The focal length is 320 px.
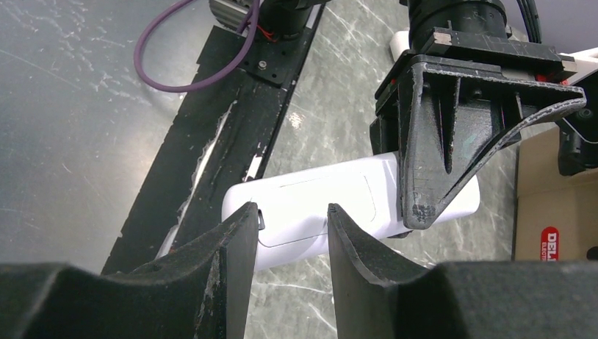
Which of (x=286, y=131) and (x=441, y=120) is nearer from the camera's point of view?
(x=441, y=120)

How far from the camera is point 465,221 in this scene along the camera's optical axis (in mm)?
478

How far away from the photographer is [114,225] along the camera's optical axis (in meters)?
0.343

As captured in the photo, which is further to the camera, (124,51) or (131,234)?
(124,51)

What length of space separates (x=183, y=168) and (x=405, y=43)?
380 millimetres

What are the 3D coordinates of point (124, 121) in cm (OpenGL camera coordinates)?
(-20.3, 5.6, -37.2)

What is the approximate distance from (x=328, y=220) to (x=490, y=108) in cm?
11.7

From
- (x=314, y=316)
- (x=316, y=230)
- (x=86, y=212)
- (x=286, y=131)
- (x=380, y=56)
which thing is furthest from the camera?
(x=380, y=56)

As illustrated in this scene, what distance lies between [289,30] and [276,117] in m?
0.120

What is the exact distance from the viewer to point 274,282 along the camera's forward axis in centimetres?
37.9

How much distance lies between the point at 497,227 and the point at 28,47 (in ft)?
2.210

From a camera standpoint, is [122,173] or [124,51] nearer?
[122,173]

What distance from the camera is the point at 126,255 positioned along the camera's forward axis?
0.339 m

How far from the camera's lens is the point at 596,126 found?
19.9 centimetres

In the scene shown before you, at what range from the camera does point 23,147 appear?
0.339m

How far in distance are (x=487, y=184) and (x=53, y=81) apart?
614mm

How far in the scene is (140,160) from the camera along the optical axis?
0.367 metres

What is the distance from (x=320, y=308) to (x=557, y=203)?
14.18 inches

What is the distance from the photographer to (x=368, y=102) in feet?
1.578

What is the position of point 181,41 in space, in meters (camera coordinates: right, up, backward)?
(-0.153, 0.167, -0.416)

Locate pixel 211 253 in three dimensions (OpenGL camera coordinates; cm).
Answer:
(-2.4, -2.3, -8.7)

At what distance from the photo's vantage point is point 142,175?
0.364m

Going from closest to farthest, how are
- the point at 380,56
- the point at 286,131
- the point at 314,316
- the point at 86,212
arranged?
the point at 86,212 → the point at 314,316 → the point at 286,131 → the point at 380,56
